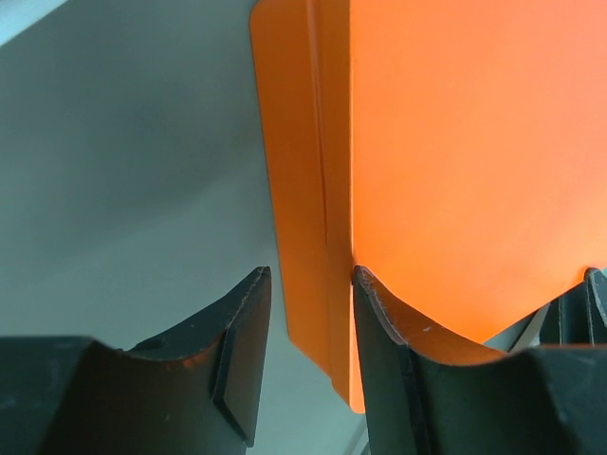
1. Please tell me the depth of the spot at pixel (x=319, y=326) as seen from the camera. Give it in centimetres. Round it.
19 centimetres
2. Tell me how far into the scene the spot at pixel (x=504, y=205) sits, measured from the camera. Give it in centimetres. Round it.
20 centimetres
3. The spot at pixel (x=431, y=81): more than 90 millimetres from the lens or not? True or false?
True
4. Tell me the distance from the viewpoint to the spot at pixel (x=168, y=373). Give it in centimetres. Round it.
5 centimetres
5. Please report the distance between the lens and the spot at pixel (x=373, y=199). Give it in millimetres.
145 millimetres
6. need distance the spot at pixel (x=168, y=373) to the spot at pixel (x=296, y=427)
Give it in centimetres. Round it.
24 centimetres
